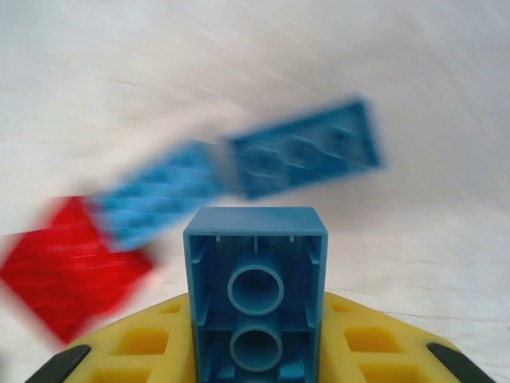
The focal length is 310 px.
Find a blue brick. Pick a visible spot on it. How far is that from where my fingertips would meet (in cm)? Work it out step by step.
Where the fingertips would meet: pixel (256, 310), depth ≈ 9.3 cm
Blue brick: pixel (256, 259), depth ≈ 6.9 cm
Ahead = object depth - fingertip depth = 6.9 - 9.3 = -2.4 cm
Right of the fingertips ≈ 0.0 cm
Down from the fingertips ≈ -2.0 cm
Total distance = √(ahead² + right² + down²) = √((-2.4)² + 0.0² + (-2.0)²) = 3.1 cm
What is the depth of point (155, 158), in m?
0.172
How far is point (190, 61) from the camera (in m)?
0.165
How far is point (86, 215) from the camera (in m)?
0.165
